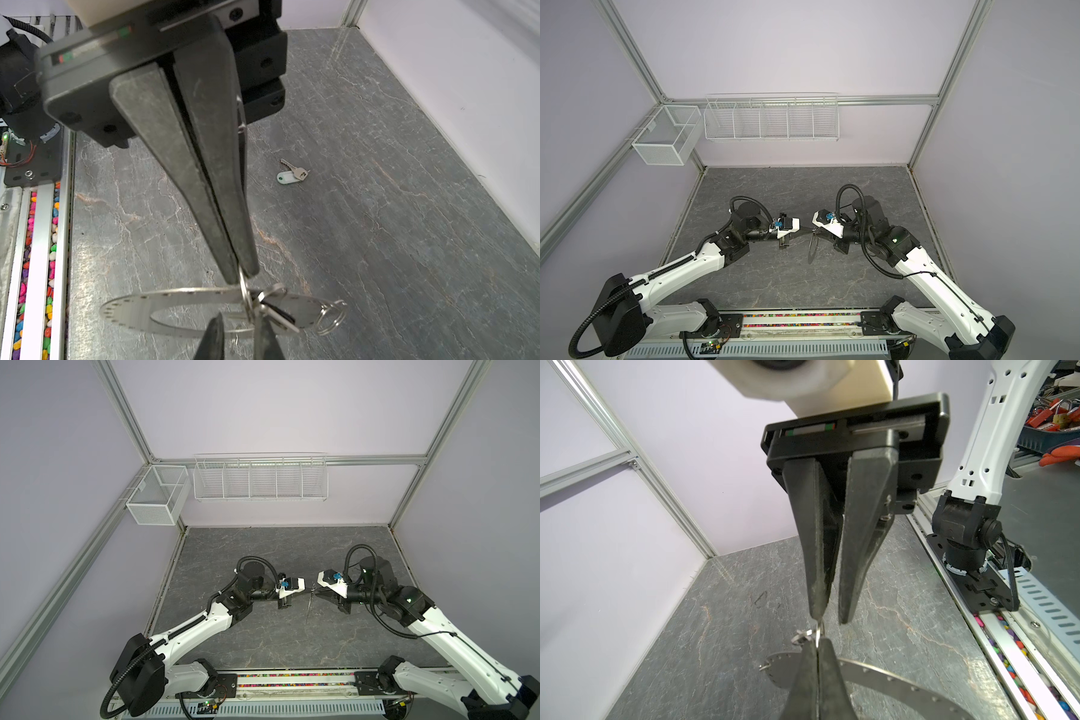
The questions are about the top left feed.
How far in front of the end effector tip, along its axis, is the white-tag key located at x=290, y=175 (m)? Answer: About 0.351 metres, forward only.
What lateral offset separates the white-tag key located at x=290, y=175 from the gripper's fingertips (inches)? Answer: That's 3.8 inches to the right.
